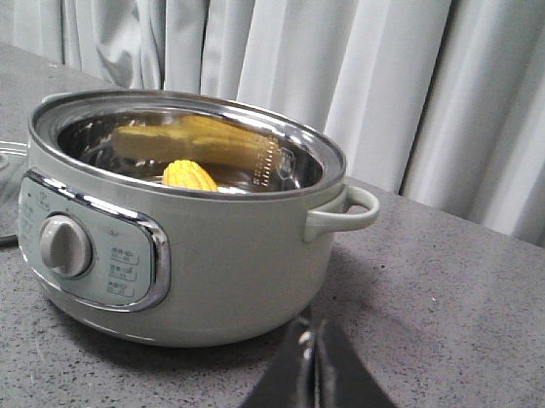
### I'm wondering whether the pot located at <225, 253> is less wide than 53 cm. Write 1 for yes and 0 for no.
1

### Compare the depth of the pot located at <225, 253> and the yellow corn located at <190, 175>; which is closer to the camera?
The pot

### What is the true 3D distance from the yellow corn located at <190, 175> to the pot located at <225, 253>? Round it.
13 cm

